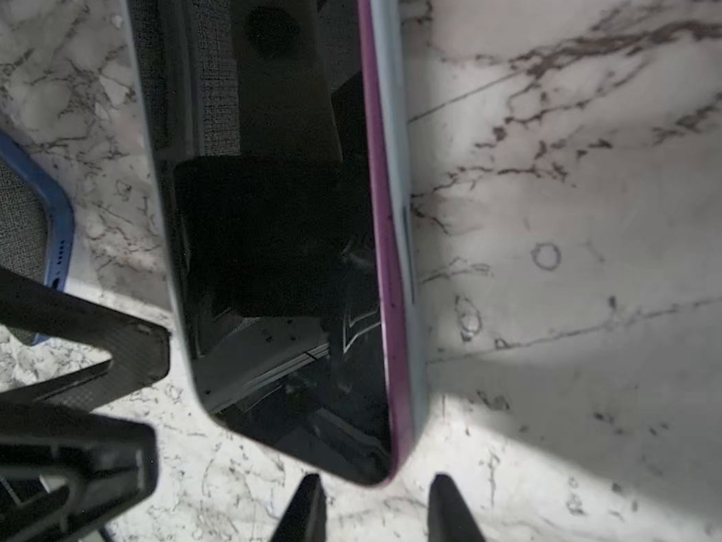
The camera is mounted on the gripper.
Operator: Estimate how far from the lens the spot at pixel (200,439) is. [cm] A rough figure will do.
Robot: About 17 cm
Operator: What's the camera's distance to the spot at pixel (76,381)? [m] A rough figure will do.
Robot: About 0.14 m
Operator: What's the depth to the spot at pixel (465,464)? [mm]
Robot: About 116 mm
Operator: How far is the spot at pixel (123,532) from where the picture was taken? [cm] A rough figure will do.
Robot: About 21 cm
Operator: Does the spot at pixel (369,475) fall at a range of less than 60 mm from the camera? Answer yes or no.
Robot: No
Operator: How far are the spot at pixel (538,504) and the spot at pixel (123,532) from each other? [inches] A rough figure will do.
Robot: About 7 in
